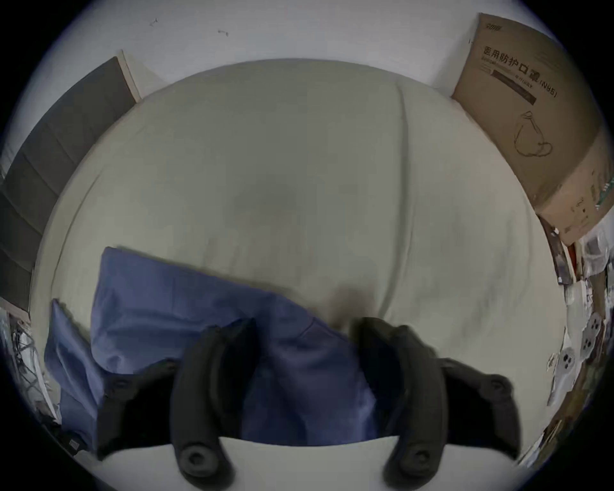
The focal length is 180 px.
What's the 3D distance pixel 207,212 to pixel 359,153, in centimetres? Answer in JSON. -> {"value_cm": 14.6}
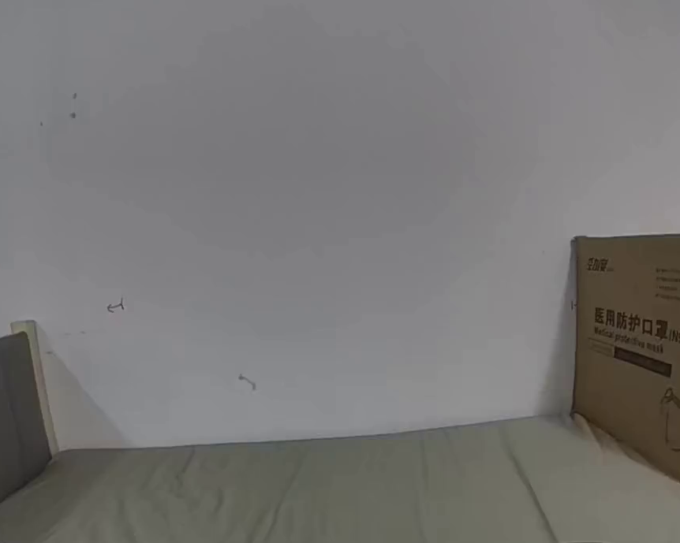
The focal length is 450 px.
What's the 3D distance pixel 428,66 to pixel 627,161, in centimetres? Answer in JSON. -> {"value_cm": 67.3}
